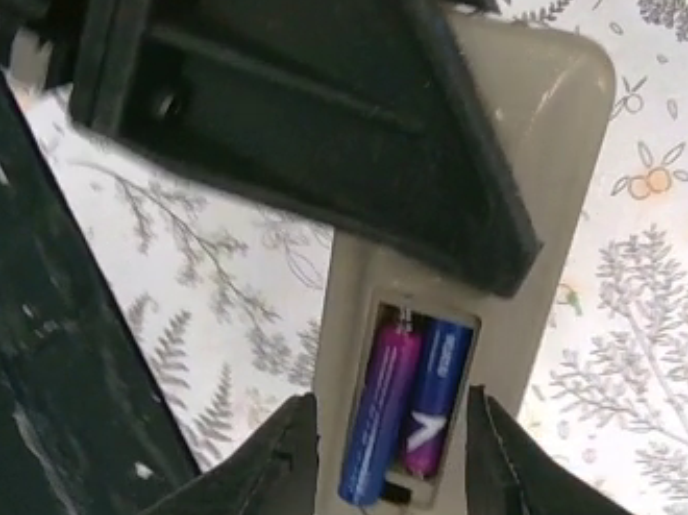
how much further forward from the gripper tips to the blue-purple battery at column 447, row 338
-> 1.0 inches
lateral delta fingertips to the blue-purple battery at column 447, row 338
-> right 0.5 inches
